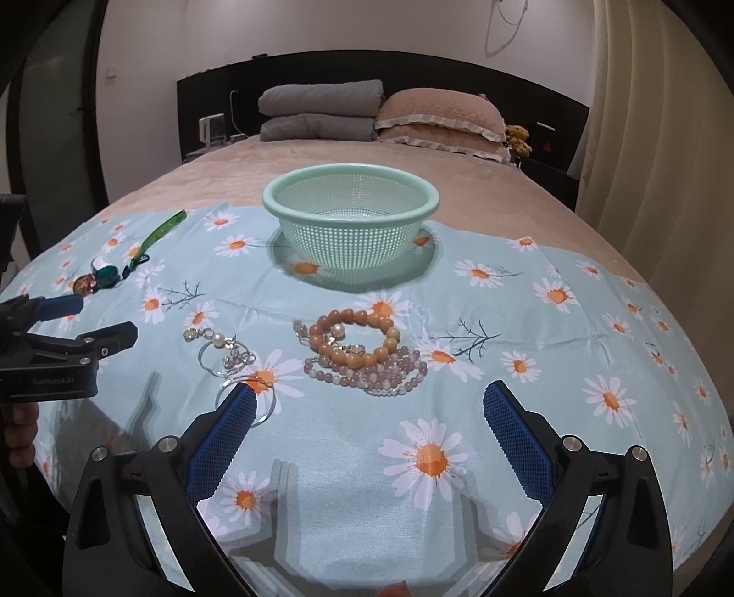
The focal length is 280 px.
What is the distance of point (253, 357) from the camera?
0.21 m

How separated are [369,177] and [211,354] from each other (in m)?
0.33

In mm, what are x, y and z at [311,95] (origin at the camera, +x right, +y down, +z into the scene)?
(-269, -1035, 1095)

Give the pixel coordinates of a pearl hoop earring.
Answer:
(225, 354)

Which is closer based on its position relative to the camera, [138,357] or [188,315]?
[138,357]

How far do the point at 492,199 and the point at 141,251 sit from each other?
71.3 cm

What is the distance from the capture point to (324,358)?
21.9 centimetres

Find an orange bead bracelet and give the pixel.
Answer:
[353,340]

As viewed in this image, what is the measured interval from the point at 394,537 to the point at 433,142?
1.47 m

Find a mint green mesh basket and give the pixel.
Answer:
(351, 225)

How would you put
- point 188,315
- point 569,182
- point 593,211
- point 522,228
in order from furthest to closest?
1. point 569,182
2. point 593,211
3. point 522,228
4. point 188,315

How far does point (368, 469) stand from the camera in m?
0.15

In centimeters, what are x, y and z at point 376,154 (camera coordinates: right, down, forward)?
(3.7, -53.4, 89.9)

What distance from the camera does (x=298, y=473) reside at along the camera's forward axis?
14.4cm

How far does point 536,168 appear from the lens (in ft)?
4.12

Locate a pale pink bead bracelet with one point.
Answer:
[390, 372]

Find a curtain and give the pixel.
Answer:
(652,138)

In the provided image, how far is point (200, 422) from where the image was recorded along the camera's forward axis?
74mm

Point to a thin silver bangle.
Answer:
[257,395]

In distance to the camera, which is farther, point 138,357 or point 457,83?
point 457,83

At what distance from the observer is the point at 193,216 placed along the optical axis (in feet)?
1.34

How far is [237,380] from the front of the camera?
0.19m

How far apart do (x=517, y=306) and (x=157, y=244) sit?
50.0cm
